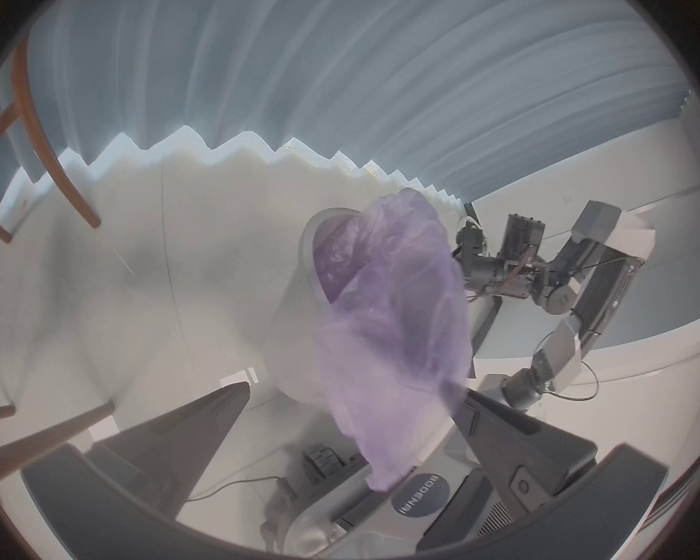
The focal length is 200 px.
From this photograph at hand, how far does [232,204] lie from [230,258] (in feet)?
0.536

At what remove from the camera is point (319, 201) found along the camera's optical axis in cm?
69.6

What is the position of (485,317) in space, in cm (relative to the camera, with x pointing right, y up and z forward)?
(111.5, -29.9, 147.2)

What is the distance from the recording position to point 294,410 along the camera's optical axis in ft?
1.526

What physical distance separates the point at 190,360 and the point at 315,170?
0.738 meters

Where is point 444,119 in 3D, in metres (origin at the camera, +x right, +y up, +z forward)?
(0.385, 0.649, 0.645)

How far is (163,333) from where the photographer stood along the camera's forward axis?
0.334 metres

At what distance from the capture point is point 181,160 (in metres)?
0.419

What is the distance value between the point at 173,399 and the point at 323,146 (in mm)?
899

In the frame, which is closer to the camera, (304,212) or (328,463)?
(328,463)

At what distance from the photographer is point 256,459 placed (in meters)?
0.364

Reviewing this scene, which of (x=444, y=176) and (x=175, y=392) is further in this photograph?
(x=444, y=176)

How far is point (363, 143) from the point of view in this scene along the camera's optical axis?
0.721 meters

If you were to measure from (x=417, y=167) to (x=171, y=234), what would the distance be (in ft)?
3.610

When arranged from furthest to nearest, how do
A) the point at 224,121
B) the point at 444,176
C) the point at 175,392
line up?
the point at 444,176
the point at 224,121
the point at 175,392

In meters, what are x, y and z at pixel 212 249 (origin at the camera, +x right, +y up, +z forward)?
(-0.348, 0.081, 0.446)

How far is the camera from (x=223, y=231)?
47.4 centimetres

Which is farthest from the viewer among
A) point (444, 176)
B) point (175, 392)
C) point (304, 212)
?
point (444, 176)

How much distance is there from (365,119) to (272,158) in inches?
13.50

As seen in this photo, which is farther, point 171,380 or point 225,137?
point 225,137

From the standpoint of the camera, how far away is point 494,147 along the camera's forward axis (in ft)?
2.771

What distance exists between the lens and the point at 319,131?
62.0cm

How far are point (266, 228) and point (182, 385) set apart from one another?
46.3cm
